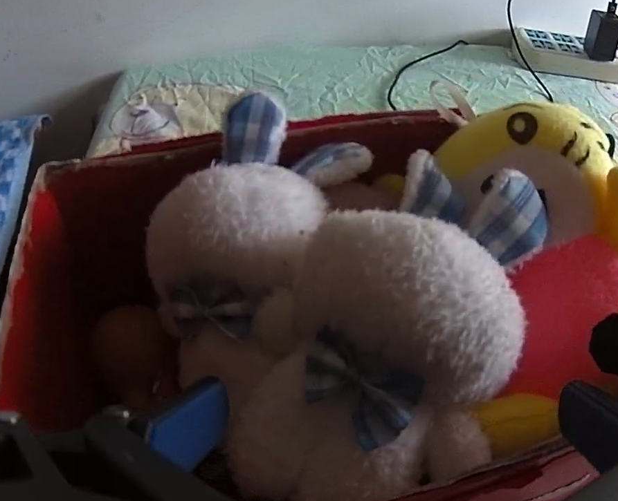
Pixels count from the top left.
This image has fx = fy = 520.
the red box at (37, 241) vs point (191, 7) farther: point (191, 7)
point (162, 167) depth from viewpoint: 25.2 cm
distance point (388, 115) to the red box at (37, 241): 19.0 cm
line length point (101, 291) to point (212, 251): 14.7 cm
